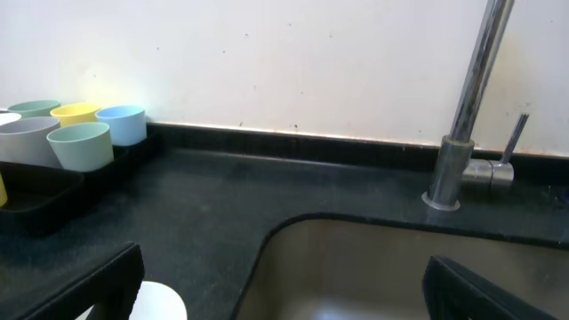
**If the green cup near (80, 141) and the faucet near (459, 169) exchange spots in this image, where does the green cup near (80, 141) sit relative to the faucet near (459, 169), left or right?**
right

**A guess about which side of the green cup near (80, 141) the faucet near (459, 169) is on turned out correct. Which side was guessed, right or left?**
right

